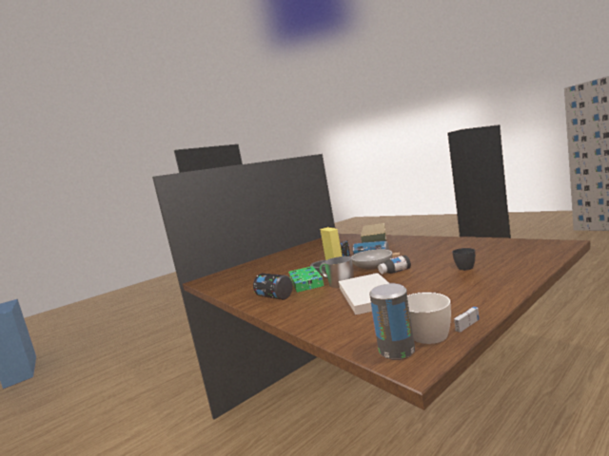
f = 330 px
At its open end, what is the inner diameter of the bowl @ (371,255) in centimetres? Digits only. 13.5
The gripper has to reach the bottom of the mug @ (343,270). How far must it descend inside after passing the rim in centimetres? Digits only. 7.2
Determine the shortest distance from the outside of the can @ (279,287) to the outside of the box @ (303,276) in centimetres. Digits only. 1.5
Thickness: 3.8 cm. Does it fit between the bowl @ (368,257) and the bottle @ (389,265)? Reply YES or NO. NO.
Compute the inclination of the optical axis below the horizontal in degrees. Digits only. 8
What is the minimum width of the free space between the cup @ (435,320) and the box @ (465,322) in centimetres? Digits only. 0.9
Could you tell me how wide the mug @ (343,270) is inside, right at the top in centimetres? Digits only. 8.4
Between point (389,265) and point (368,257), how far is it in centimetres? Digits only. 19.3
